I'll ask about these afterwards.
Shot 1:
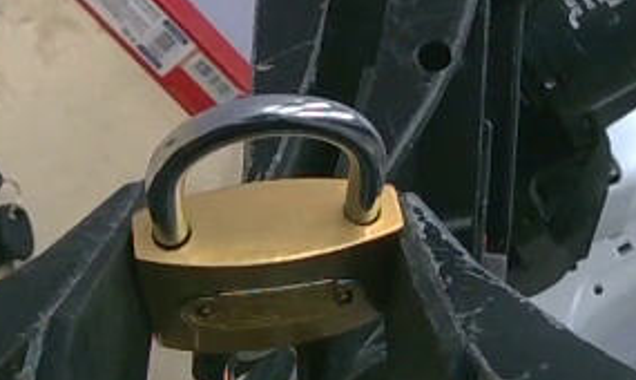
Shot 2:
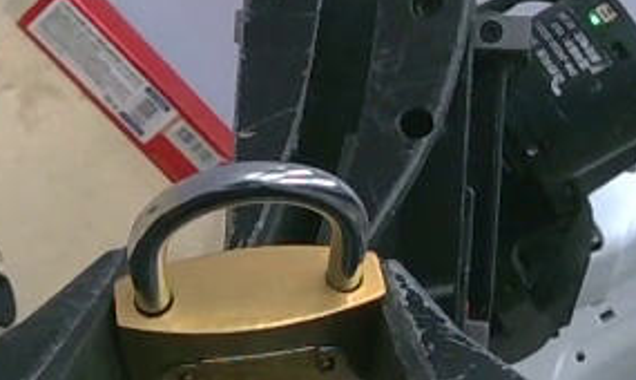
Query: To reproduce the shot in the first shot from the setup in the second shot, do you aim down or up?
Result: down
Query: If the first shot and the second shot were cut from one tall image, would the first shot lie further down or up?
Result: down
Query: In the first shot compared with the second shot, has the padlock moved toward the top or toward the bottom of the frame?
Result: toward the top
